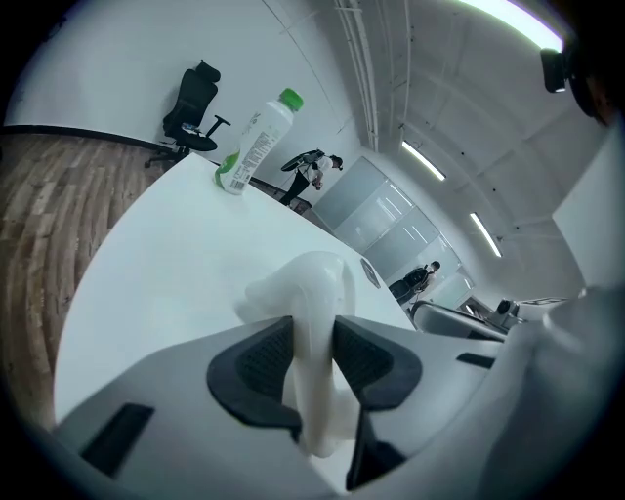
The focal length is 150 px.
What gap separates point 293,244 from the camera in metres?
0.296

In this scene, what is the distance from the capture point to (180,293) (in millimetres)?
92

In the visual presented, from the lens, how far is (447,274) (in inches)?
133.11

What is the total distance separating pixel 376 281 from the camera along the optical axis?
609mm

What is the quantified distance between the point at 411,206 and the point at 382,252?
5.214ft

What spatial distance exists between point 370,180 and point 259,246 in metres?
4.753

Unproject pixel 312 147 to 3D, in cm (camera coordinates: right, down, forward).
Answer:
(1.3, -222.8, 289.2)

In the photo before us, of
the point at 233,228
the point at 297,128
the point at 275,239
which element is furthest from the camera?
the point at 297,128

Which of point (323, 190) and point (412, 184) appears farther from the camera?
point (323, 190)

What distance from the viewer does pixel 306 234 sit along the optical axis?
1.253 feet

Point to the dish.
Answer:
(315, 288)

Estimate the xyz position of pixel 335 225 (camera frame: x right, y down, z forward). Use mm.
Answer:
(766, -748, 4632)

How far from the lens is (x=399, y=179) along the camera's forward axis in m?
3.700

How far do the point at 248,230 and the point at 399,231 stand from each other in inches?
178.08

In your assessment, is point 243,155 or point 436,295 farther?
point 436,295

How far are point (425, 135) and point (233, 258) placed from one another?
4348 mm

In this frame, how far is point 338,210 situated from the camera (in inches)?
178.83

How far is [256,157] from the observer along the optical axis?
0.204m
